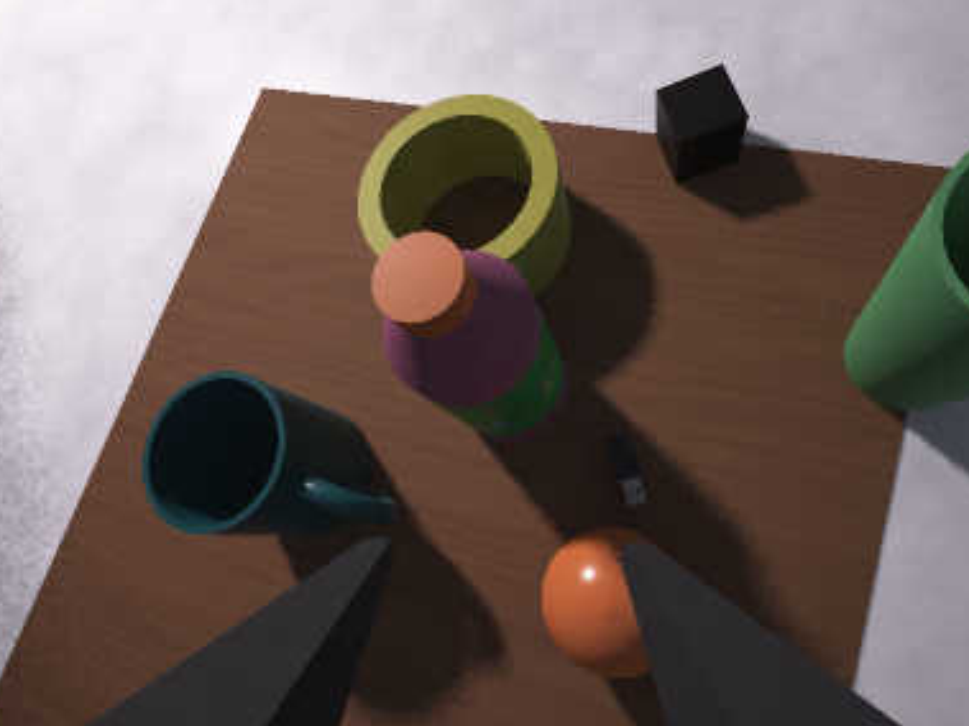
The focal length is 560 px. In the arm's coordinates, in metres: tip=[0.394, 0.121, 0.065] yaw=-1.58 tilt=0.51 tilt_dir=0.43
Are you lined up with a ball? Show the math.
Ball: pixel (594, 604)
Going straight down, the gripper lands at: (566, 546)
Offset right in the image ~ 0.017 m
Offset up in the image ~ -0.019 m
Image right, in the arm's axes = (cos(yaw), sin(yaw)) = (cos(-1.58), sin(-1.58)) = (-0.009, -1.000)
Image up, in the arm's axes = (-sin(yaw), cos(yaw)) = (1.000, -0.009)
Move = offset right * image right + offset up * image up = 0.017 * (-0.009, -1.000) + (-0.019) * (1.000, -0.009) = (-0.019, -0.017) m
Goal = tip + move = (0.394, 0.121) + (-0.019, -0.017) = (0.375, 0.104) m
Distance to move = sqrt((-0.019)**2 + (-0.017)**2) = 0.025 m
Lined up (within 0.02 m)? 0.025 >= 0.02, so no
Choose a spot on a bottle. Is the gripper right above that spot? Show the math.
Bottle: pixel (469, 336)
Going straight down, the gripper lands at: (566, 546)
Offset right in the image ~ -0.018 m
Offset up in the image ~ 0.067 m
Image right, in the arm's axes = (cos(yaw), sin(yaw)) = (cos(-1.58), sin(-1.58)) = (-0.009, -1.000)
Image up, in the arm's axes = (-sin(yaw), cos(yaw)) = (1.000, -0.009)
Move = offset right * image right + offset up * image up = -0.018 * (-0.009, -1.000) + 0.067 * (1.000, -0.009) = (0.067, 0.017) m
Goal = tip + move = (0.394, 0.121) + (0.067, 0.017) = (0.461, 0.138) m
Distance to move = sqrt(0.067**2 + 0.017**2) = 0.069 m
Lined up (within 0.02 m)? 0.069 >= 0.02, so no
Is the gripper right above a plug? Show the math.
Plug: pixel (625, 466)
Going straight down, the gripper lands at: (566, 546)
Offset right in the image ~ 0.029 m
Offset up in the image ~ 0.035 m
Image right, in the arm's axes = (cos(yaw), sin(yaw)) = (cos(-1.58), sin(-1.58)) = (-0.009, -1.000)
Image up, in the arm's axes = (-sin(yaw), cos(yaw)) = (1.000, -0.009)
Move = offset right * image right + offset up * image up = 0.029 * (-0.009, -1.000) + 0.035 * (1.000, -0.009) = (0.035, -0.029) m
Goal = tip + move = (0.394, 0.121) + (0.035, -0.029) = (0.429, 0.092) m
Distance to move = sqrt(0.035**2 + (-0.029)**2) = 0.045 m
Lined up (within 0.02 m)? 0.045 >= 0.02, so no
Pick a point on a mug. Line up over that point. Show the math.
Mug: pixel (236, 453)
Going straight down, the gripper lands at: (566, 546)
Offset right in the image ~ -0.165 m
Offset up in the image ~ 0.043 m
Image right, in the arm's axes = (cos(yaw), sin(yaw)) = (cos(-1.58), sin(-1.58)) = (-0.009, -1.000)
Image up, in the arm's axes = (-sin(yaw), cos(yaw)) = (1.000, -0.009)
Move = offset right * image right + offset up * image up = -0.165 * (-0.009, -1.000) + 0.043 * (1.000, -0.009) = (0.044, 0.165) m
Goal = tip + move = (0.394, 0.121) + (0.044, 0.165) = (0.438, 0.286) m
Distance to move = sqrt(0.044**2 + 0.165**2) = 0.171 m
Lined up already (within 0.02 m)? 0.171 >= 0.02, so no
